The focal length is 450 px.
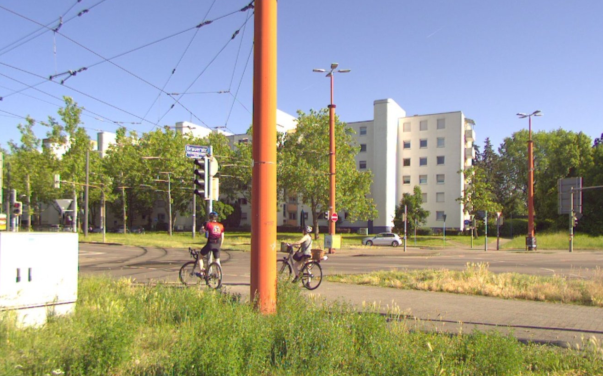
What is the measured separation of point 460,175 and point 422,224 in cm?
1154

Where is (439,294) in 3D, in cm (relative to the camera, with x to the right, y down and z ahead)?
(316, 235, 1030)

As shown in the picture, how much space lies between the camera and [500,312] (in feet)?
26.5

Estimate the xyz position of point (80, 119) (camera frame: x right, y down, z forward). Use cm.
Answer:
(-2282, -675, 4672)

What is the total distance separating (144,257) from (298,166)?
30918 millimetres

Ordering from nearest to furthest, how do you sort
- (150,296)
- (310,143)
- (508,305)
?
(150,296) < (508,305) < (310,143)

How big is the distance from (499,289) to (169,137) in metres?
47.6

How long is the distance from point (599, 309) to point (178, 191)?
71.0 meters

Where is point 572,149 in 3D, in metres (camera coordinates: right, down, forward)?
(44.22, -5.96, 76.04)

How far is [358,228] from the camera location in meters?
67.3

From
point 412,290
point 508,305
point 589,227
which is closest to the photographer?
point 508,305

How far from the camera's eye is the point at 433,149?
7231 centimetres

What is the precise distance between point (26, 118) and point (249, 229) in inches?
2084

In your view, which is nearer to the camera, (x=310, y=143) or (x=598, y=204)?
(x=310, y=143)

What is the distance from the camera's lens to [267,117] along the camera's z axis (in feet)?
25.3

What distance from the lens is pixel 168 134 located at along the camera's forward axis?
174ft

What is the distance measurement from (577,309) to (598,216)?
60220 millimetres

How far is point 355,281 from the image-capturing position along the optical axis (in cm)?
1269

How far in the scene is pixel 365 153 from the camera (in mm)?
77200

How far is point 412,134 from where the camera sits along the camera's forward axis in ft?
243

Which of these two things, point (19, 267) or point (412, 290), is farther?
point (412, 290)

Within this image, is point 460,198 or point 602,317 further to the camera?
point 460,198

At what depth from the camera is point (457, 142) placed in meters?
70.8
